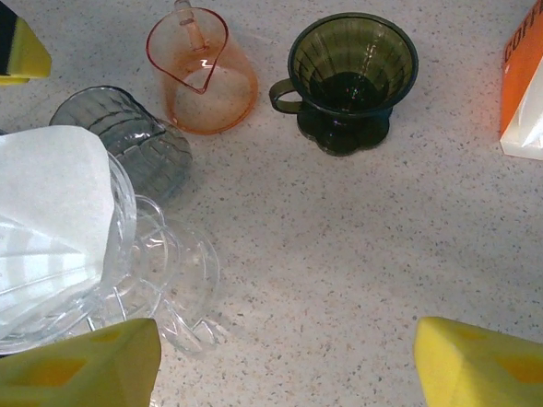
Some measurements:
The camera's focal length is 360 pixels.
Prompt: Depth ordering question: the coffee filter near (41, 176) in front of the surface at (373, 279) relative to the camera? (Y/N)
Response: Y

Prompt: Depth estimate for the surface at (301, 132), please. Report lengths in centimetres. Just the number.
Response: 37.1

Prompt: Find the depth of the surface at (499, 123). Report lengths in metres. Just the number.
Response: 0.351

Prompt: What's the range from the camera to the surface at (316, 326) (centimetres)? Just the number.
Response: 30.7

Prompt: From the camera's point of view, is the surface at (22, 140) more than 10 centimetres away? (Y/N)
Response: Y

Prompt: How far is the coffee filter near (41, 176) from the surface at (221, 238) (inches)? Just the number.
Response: 7.1

